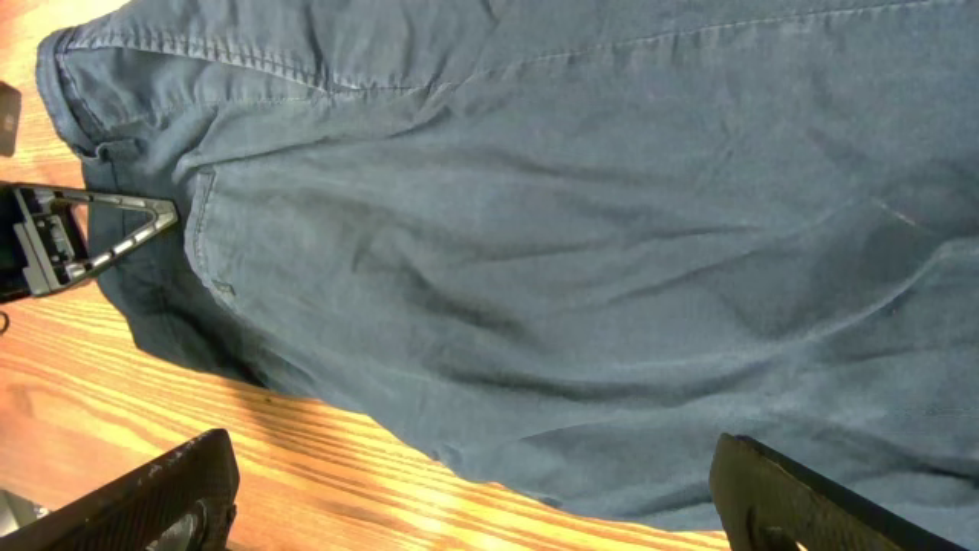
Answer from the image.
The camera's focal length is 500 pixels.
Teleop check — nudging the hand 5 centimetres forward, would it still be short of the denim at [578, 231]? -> yes
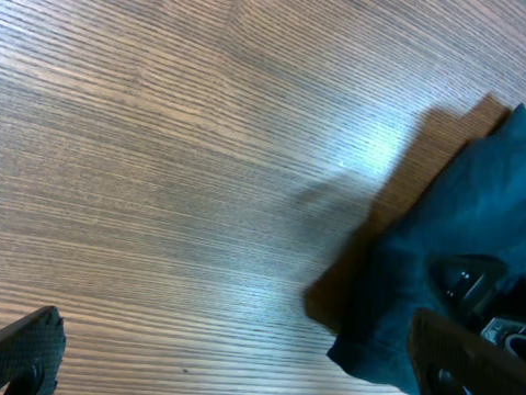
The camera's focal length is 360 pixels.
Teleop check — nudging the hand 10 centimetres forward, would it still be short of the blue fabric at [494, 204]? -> yes
